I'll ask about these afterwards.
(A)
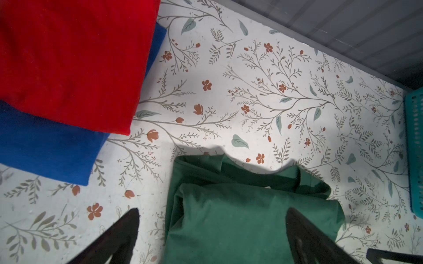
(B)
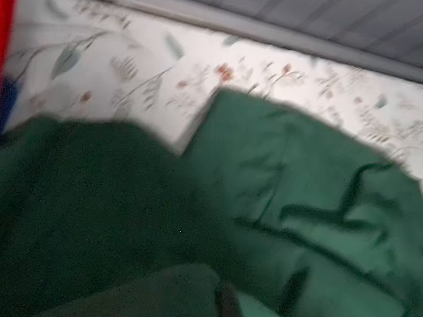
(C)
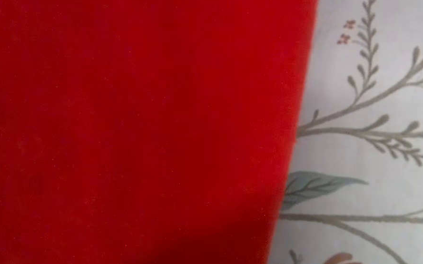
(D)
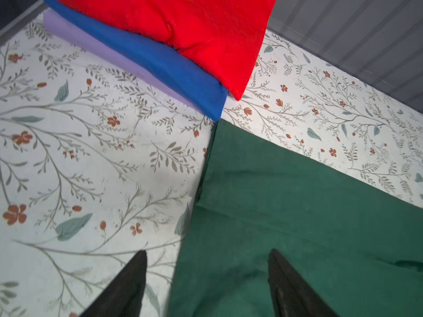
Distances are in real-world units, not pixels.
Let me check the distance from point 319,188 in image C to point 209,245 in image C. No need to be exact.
5 cm.
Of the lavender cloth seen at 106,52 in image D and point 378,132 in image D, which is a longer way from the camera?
Point 378,132 in image D.
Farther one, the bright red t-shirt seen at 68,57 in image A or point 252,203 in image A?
Point 252,203 in image A.
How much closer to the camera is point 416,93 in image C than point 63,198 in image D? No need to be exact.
8 cm.
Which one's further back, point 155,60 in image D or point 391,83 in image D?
Point 391,83 in image D.
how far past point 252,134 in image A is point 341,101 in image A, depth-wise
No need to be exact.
7 cm.
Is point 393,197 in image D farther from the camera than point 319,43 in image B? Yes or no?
No.
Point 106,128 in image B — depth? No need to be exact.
29 cm.
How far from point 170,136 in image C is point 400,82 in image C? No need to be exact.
8 cm.
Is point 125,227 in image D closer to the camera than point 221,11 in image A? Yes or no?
Yes.
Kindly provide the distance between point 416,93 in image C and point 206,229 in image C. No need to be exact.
8 cm.
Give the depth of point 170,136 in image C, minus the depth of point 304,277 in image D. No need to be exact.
-17 cm.
